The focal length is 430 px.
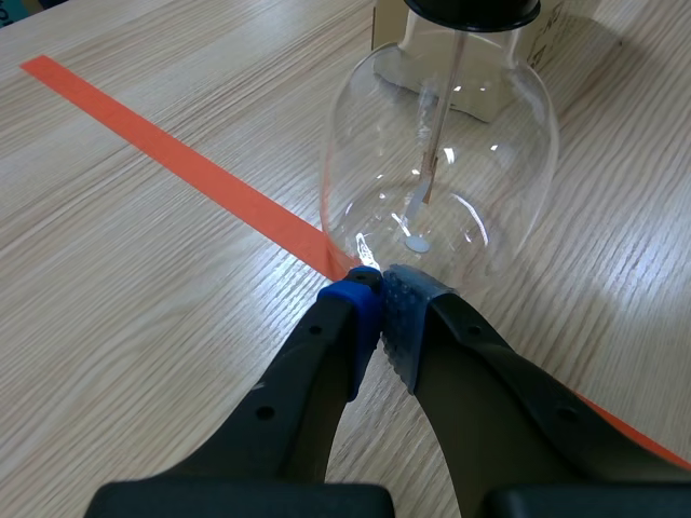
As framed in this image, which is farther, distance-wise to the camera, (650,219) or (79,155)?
(79,155)

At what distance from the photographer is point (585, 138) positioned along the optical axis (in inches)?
10.38

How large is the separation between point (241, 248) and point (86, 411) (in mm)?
96

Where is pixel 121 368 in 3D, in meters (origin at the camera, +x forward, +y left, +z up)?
(0.178, 0.096, -0.043)

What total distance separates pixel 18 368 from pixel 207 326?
3.11 inches

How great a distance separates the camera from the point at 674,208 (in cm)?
23.2

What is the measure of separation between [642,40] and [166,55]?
36.3cm

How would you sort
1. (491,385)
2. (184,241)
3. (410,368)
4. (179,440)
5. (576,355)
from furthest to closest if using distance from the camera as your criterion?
(184,241)
(576,355)
(179,440)
(410,368)
(491,385)

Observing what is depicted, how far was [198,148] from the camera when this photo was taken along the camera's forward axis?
0.25m

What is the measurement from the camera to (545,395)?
70mm

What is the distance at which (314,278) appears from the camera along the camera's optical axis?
20.4cm

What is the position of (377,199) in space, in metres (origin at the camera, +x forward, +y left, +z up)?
(0.224, -0.015, 0.036)

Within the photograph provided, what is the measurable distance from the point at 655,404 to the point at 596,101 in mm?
206

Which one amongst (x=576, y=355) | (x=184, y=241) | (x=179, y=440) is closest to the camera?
(x=179, y=440)

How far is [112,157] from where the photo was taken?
0.25 meters

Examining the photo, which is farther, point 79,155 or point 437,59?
point 79,155

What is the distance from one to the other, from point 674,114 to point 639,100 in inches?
0.90

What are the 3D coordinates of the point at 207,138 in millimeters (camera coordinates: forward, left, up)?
(258, 86, 79)

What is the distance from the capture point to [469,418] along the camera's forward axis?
3.37 inches

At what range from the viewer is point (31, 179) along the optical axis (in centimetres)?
23.9

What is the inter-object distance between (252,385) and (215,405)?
16 millimetres

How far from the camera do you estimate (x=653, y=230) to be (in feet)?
0.73

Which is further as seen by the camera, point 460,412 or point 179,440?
point 179,440
